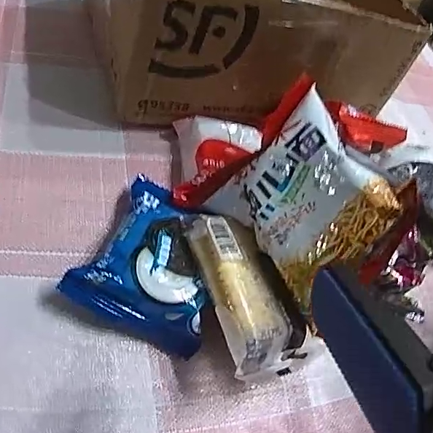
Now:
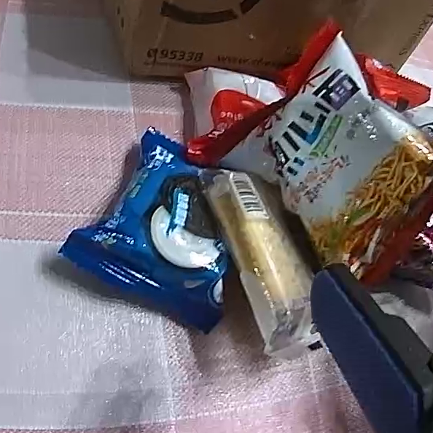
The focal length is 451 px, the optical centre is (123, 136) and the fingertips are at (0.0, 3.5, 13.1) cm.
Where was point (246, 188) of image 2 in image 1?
[222, 231]
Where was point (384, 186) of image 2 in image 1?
[346, 229]
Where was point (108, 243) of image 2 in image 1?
[99, 281]
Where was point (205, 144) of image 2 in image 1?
[188, 190]
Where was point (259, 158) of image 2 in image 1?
[236, 203]
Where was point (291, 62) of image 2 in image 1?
[272, 108]
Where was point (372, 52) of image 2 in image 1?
[349, 98]
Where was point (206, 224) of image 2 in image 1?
[186, 264]
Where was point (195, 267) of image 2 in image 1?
[175, 302]
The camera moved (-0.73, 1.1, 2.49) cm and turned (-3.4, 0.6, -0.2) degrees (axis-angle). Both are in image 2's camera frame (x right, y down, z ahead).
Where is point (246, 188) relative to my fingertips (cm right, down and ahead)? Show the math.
In image 1: (222, 231)
Lens distortion: small
With the camera's turn undone = (222, 231) rotated by (3.4, -0.6, 0.2) degrees = (216, 204)
Shift in x = 216 - 246 = -30 px
Pixels from centre = 216 - 123 = 93 px
Depth = (focal length * move right - pixels from centre * move ahead) / shift = (451 * (-0.73) - 93 * 2.49) / (-30) = (-329.23 - 231.57) / (-30) = -560.8 / (-30) = 18.7 cm
Right of the camera ≈ 5.3 cm
Down from the camera ≈ 2.2 cm
From the fingertips = (right, down, depth) - fingertips = (5.3, 2.2, 18.7) - (0.0, 3.5, 13.1) = (5.3, -1.3, 5.6) cm
Is that point where the fingertips would close? no
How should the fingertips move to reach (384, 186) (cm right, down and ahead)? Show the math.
In image 1: (346, 229)
Lens distortion: too large to triangulate
Depth ≈ 15.9 cm
Right of the camera ≈ 10.5 cm
Down from the camera ≈ 2.0 cm
From the fingertips = (right, down, depth) - fingertips = (10.5, 2.0, 15.9) - (0.0, 3.5, 13.1) = (10.5, -1.5, 2.8) cm
Is that point where the fingertips would close? no
